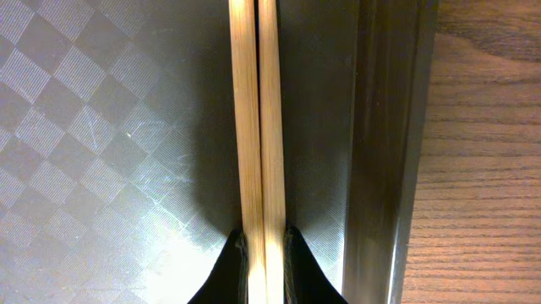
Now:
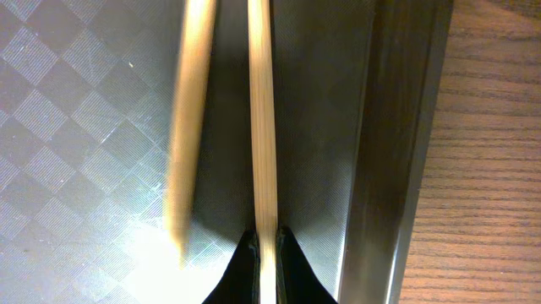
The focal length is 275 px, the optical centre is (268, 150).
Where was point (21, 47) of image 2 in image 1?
[32, 126]
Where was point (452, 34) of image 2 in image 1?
[438, 82]
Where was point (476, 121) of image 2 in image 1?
[470, 163]
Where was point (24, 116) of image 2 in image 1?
[40, 184]
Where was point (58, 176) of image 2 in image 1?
[74, 234]
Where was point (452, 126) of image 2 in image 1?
[445, 170]
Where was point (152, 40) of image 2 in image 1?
[145, 111]
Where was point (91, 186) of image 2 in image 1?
[103, 241]
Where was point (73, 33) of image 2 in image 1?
[74, 110]
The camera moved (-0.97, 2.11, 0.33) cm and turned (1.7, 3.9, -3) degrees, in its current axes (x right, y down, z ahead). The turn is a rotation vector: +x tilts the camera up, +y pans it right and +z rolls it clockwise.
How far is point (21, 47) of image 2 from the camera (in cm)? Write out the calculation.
Same point in image 1: (32, 126)
Lens distortion: small
Corrected for the turn = (32, 126) rotated by (-1.7, -3.9, 3) degrees = (0, 119)
Shift in y = 119 - 47 = 72 px
Pixels from centre = 119 - 150 = -31 px
Depth = (focal length * move down - pixels from centre * move ahead) / shift = (275 * 2.11 - (-31) * 0.33) / 72 = (580.25 - (-10.23)) / 72 = 590.48 / 72 = 8.2 cm
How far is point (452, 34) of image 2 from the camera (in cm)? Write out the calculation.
Same point in image 1: (438, 82)
Lens distortion: small
Corrected for the turn = (438, 82) rotated by (-1.7, -3.9, 3) degrees = (415, 101)
Shift in y = 101 - 34 = 67 px
Pixels from centre = 101 - 150 = -49 px
Depth = (focal length * move down - pixels from centre * move ahead) / shift = (275 * 2.11 - (-49) * 0.33) / 67 = (580.25 - (-16.17)) / 67 = 596.42 / 67 = 8.9 cm
